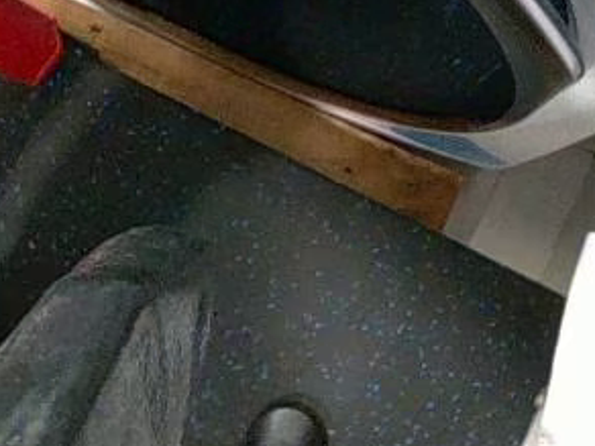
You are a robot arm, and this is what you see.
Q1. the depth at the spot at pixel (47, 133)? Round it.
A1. 27 inches

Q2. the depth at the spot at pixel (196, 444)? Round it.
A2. 27 inches

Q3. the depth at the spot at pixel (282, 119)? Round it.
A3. 29 inches

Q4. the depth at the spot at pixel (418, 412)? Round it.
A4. 26 inches

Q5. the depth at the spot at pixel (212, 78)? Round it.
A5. 29 inches

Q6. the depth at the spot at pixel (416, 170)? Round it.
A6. 29 inches

